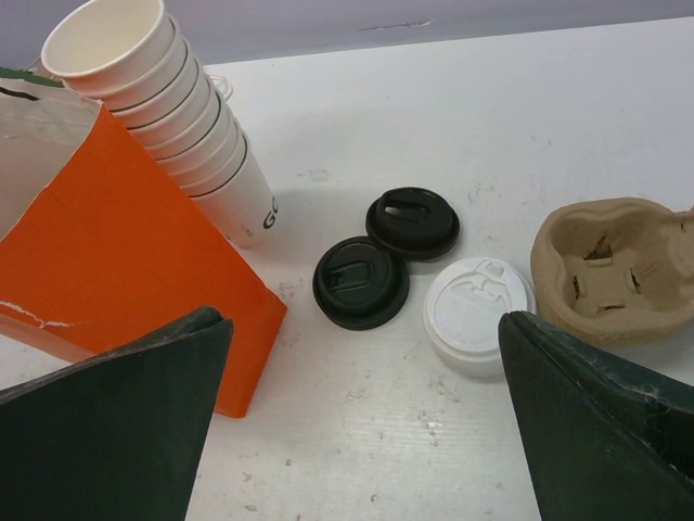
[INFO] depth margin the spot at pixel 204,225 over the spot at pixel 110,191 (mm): 76
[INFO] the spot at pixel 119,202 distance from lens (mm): 260
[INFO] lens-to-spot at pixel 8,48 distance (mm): 773
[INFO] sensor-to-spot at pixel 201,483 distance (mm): 406
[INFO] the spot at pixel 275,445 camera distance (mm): 404
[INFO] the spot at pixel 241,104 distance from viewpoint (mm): 626
